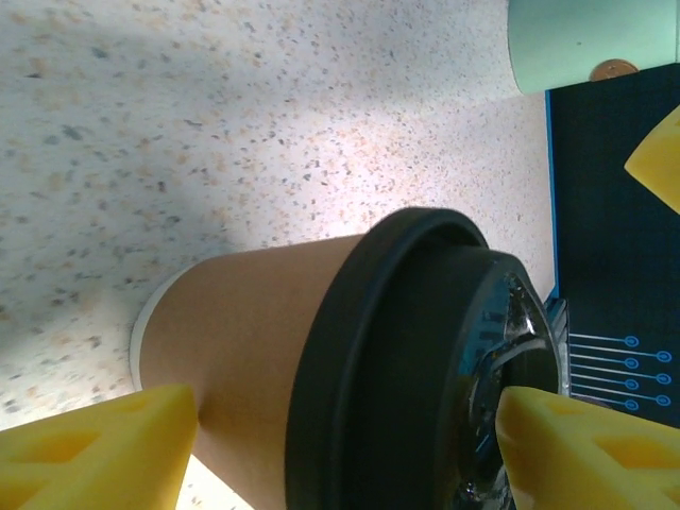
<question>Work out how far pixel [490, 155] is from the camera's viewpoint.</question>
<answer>38.3 centimetres</answer>
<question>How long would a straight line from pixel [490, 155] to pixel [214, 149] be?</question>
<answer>30.0 centimetres</answer>
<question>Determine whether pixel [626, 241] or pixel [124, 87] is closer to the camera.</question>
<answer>Pixel [124, 87]</answer>
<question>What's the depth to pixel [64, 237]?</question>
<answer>11.6 centimetres</answer>
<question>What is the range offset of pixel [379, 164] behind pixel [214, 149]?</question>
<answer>8.6 centimetres</answer>
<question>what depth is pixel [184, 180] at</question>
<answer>14.4 centimetres</answer>
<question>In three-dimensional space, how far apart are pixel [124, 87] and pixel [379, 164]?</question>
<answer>14.3 centimetres</answer>
